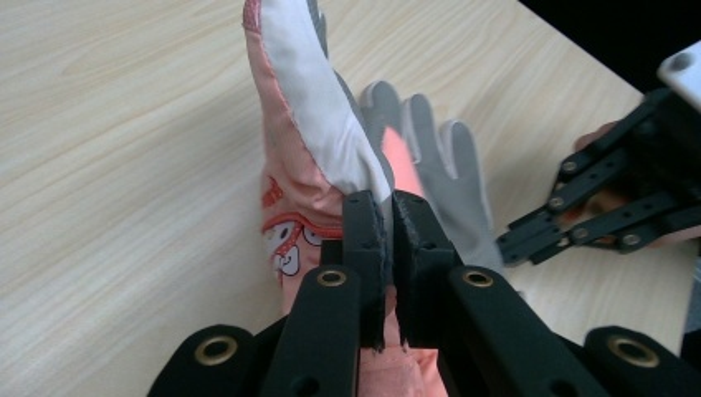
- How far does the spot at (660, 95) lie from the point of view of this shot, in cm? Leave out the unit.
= 18.7
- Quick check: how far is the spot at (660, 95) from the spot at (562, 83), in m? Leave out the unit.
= 0.187
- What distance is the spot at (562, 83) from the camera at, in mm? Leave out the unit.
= 357
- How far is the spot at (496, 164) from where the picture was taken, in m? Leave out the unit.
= 0.283
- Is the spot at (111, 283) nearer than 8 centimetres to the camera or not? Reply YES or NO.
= NO.
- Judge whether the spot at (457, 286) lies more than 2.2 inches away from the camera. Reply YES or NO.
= YES.
